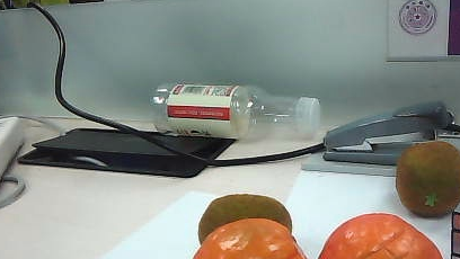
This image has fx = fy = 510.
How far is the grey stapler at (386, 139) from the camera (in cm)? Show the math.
True span ≈ 12.5 cm
Opposite edges: (324, 155), (450, 123)
Span in the image = √((450 - 324)² + (155 - 123)²) = 130 px
Depth = focal length · true span / span in the image = 510 · 12.5 / 130 = 49.0 cm
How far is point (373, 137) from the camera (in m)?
0.507
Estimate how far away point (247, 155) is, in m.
0.581
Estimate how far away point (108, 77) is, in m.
0.720
